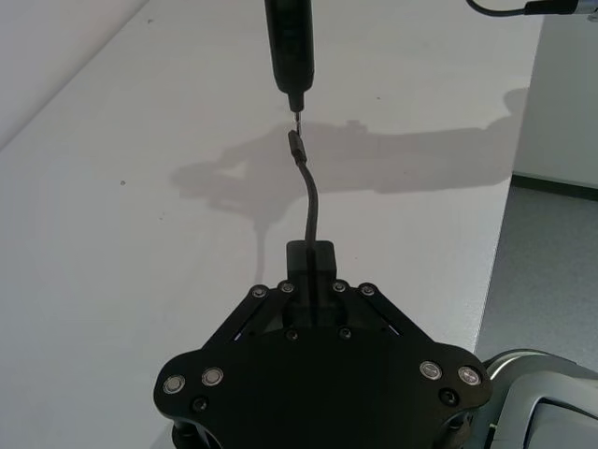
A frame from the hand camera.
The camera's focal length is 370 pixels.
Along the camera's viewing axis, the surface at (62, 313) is 32.8 centimetres out.
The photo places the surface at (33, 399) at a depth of 29.1 centimetres.
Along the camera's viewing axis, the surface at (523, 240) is 110.4 centimetres out.
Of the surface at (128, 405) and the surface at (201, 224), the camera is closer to the surface at (128, 405).
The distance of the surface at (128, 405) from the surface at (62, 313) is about 11.1 centimetres.
